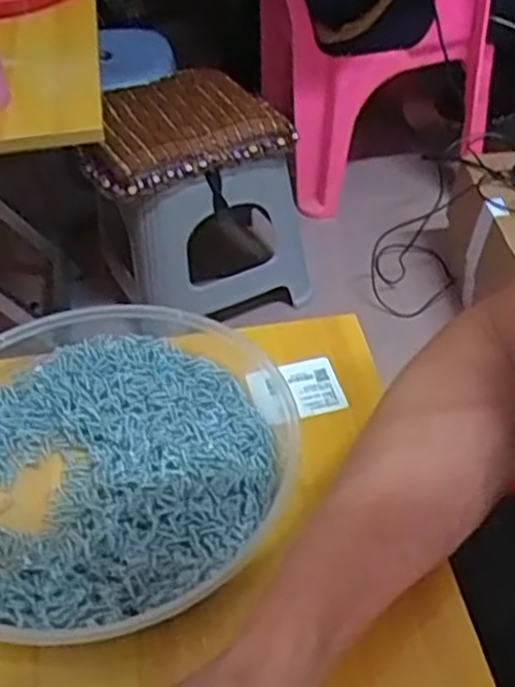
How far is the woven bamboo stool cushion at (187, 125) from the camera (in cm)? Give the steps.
Edges: (84, 173), (284, 115)
True span: about 31.4 cm
Span in pixels = sqrt((284 - 84)^2 + (173 - 115)^2) = 208 px
Focal length: about 760 px
Depth = focal length * true span / span in pixels = 760 * 31.4 / 208 = 114.7 cm
